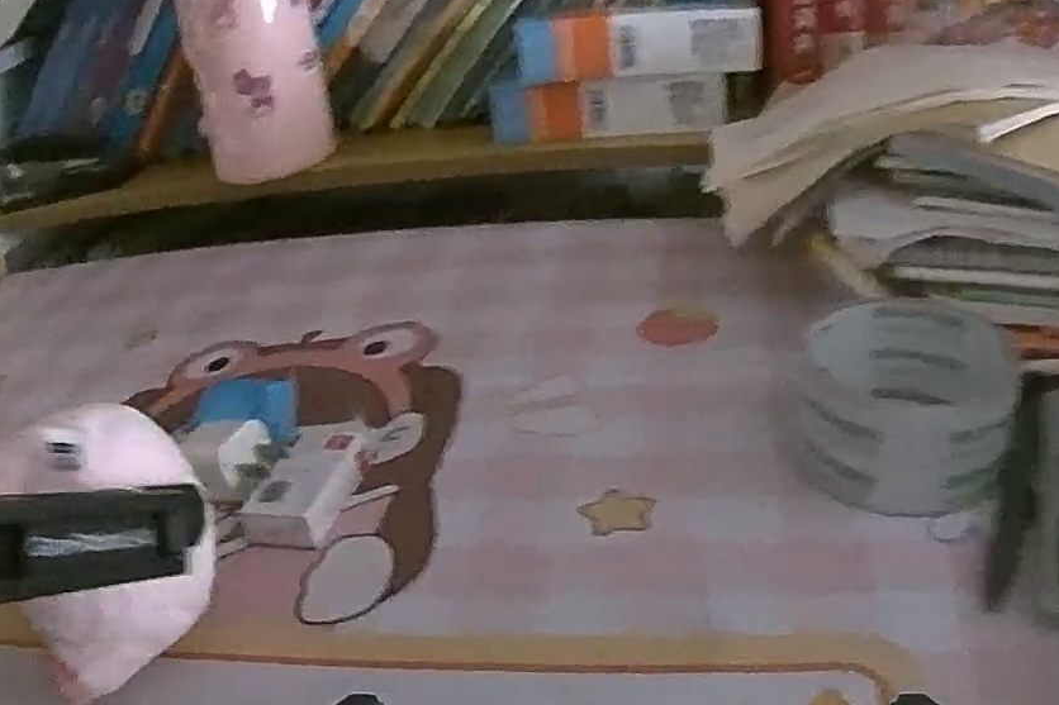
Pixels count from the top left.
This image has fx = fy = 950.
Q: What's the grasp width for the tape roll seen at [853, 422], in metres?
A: ~0.079 m
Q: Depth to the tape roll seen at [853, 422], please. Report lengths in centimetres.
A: ~31.0 cm
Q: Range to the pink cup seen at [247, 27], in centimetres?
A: ~51.1 cm
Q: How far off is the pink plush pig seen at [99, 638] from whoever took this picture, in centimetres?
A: ~24.0 cm
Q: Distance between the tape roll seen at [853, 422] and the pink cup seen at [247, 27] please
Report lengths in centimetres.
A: ~45.7 cm
